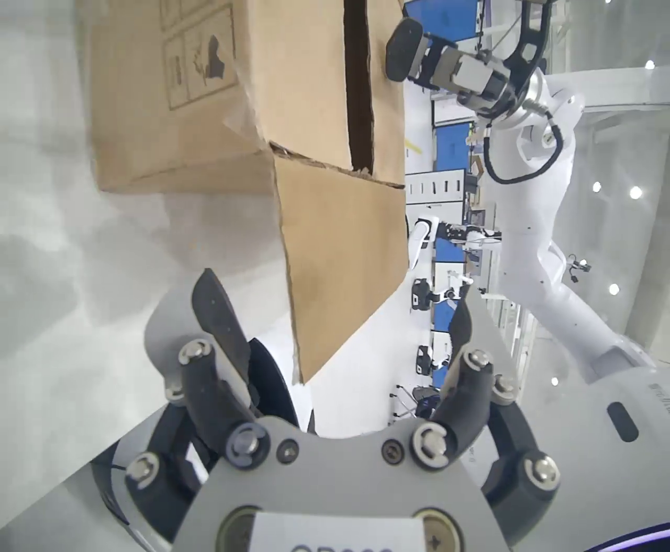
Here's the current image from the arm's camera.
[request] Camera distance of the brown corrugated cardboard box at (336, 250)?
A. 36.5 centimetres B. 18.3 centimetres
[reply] B
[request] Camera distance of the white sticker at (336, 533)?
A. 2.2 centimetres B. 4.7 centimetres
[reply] B
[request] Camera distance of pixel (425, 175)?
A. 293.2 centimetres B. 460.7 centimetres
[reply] A
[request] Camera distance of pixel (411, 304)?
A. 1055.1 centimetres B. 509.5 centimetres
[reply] B
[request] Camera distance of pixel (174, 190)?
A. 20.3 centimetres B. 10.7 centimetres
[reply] A
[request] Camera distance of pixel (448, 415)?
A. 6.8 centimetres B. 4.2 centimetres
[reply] A
